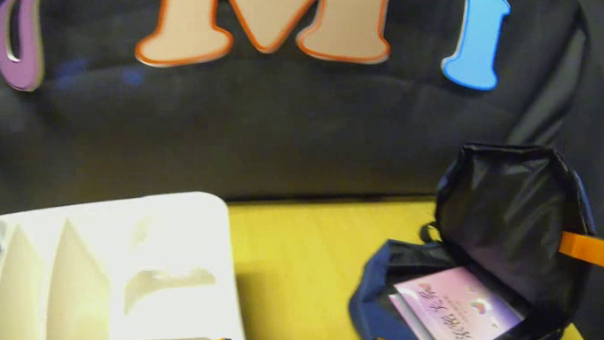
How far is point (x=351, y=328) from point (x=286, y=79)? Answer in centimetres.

Approximately 40.0 cm.

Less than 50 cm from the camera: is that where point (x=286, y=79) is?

yes

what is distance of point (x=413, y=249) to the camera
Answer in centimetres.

Somewhere near 44.3 cm.

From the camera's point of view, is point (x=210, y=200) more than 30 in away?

no

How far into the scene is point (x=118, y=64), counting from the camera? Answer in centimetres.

Somewhere near 29.6 cm.

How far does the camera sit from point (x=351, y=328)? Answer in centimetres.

33.2 cm.

